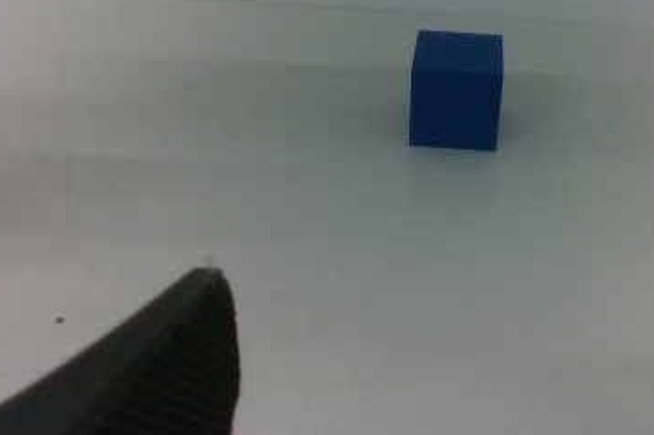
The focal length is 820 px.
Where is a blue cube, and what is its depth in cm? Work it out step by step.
Position in the image: (457, 88)
Edge pixels: (452, 149), (460, 34)
Apparent span = √((460 − 452)² + (149 − 34)²) = 115 px
Physical span ≈ 6.7 cm
Depth = focal length × physical span ÷ apparent span = 820 × 6.7 ÷ 115 = 47.8 cm
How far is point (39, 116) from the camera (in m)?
0.480
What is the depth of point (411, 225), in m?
0.413
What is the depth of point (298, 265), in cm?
38.1
